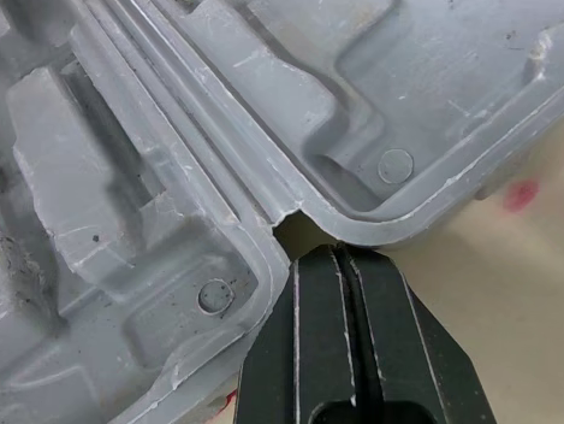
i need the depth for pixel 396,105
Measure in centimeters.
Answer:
11.1 centimeters
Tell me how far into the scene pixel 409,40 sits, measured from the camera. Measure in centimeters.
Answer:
11.6 centimeters
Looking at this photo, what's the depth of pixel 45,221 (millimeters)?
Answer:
105 millimeters
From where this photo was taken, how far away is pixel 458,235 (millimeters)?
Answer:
108 millimeters
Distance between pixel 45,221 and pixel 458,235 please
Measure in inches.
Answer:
3.7 inches
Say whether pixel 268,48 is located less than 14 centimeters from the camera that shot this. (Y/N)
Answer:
Y
